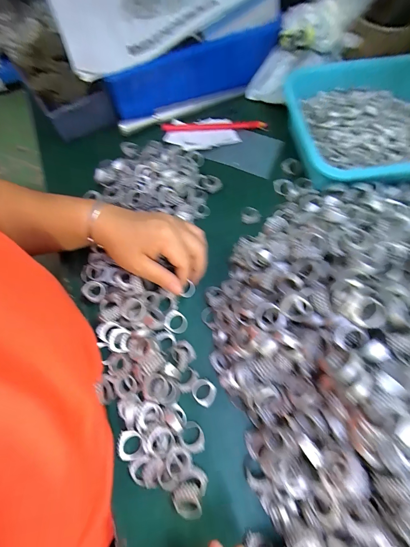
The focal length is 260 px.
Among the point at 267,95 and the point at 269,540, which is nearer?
the point at 269,540

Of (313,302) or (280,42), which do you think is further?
(280,42)

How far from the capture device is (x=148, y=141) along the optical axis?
41.6 cm

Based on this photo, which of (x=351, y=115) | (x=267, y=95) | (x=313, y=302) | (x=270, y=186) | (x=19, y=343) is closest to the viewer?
(x=19, y=343)

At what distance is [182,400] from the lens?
0.907 ft

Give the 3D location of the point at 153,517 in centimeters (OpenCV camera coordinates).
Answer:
(-4.7, 22.3, 24.2)

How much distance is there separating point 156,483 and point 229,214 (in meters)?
0.31

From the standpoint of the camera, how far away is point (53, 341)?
20.8 centimetres

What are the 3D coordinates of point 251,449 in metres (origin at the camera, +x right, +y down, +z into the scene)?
(0.044, 0.166, 0.250)

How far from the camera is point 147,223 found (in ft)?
0.88

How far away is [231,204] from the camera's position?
0.37 metres

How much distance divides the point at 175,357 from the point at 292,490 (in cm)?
15.5

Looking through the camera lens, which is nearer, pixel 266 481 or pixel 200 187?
pixel 266 481

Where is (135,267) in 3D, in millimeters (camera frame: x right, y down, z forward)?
(-72, -6, 274)

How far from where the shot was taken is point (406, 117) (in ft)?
1.05

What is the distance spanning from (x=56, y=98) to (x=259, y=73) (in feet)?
1.06

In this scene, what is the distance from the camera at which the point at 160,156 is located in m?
0.39

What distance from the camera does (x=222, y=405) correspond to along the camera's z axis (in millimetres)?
278

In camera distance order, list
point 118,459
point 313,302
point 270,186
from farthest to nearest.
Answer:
point 270,186 → point 118,459 → point 313,302

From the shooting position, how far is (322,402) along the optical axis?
0.22m

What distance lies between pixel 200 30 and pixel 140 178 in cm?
22.9

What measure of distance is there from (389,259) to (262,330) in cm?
12.7

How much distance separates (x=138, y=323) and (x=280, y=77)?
417mm
